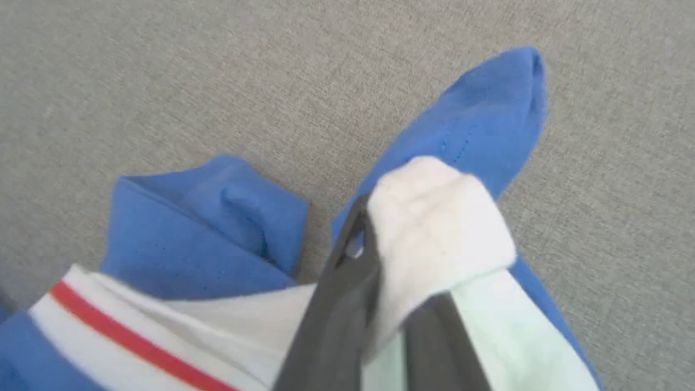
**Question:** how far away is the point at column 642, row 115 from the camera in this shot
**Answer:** The distance from the camera to the point at column 642, row 115 comes out to 16.7 centimetres.

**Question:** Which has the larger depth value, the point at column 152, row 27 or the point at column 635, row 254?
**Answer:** Comparing the point at column 635, row 254 and the point at column 152, row 27, the more distant object is the point at column 152, row 27.

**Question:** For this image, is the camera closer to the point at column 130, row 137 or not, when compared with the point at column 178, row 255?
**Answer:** no

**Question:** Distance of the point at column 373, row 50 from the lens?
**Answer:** The image puts the point at column 373, row 50 at a depth of 18.6 centimetres.

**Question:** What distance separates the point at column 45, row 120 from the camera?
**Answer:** The distance between the lens and the point at column 45, row 120 is 19.9 centimetres.

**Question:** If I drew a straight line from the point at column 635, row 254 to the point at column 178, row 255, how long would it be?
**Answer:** The point at column 635, row 254 and the point at column 178, row 255 are 16.7 centimetres apart.

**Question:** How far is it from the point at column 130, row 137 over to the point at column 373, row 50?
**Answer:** The distance separating the point at column 130, row 137 and the point at column 373, row 50 is roughly 11.7 centimetres.

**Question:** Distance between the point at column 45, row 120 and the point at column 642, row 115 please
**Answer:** A straight line from the point at column 45, row 120 to the point at column 642, row 115 would be 27.2 centimetres long.

